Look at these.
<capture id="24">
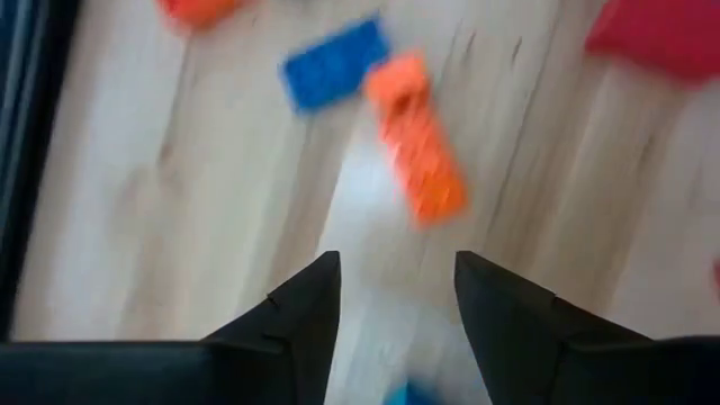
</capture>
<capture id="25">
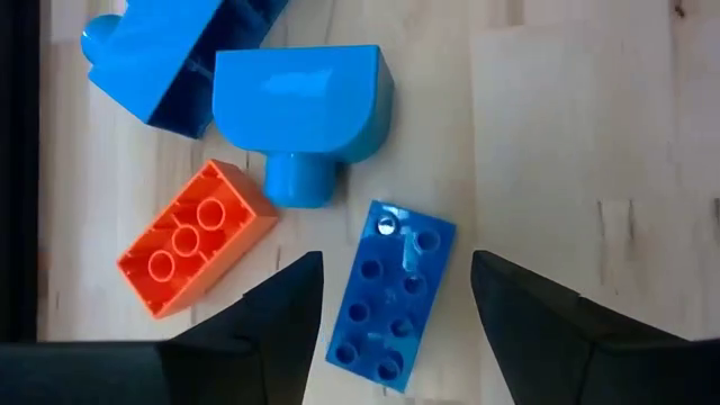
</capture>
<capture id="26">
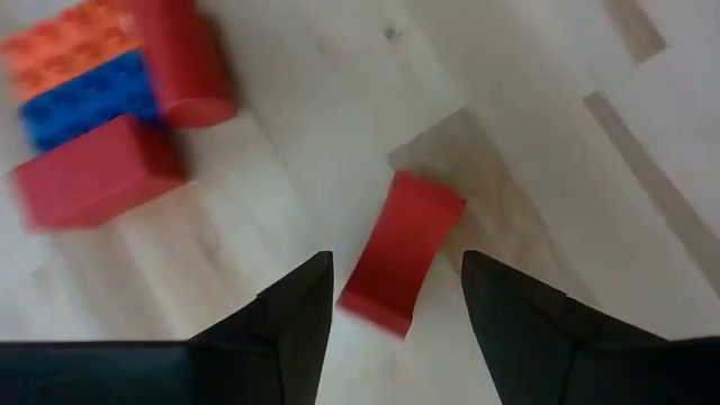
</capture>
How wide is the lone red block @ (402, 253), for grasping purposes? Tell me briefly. 2.7 cm
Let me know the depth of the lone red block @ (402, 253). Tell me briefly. Around 14.7 cm.
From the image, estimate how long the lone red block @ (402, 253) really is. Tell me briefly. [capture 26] It's about 6.2 cm long.
